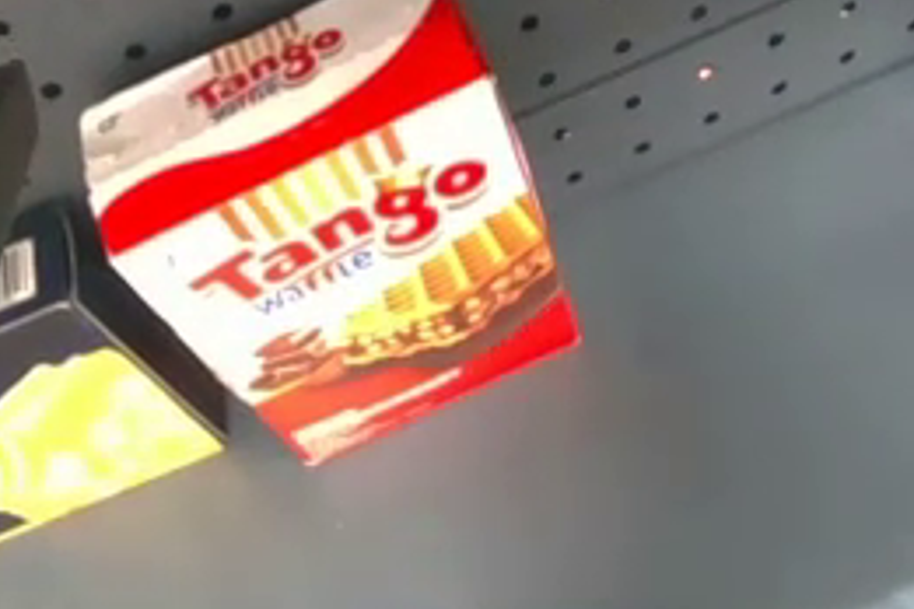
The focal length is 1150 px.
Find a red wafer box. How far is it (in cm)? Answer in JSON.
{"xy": [306, 169], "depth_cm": 26.5}
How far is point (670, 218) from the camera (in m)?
0.384
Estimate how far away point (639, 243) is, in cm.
38.2
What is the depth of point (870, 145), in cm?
38.0
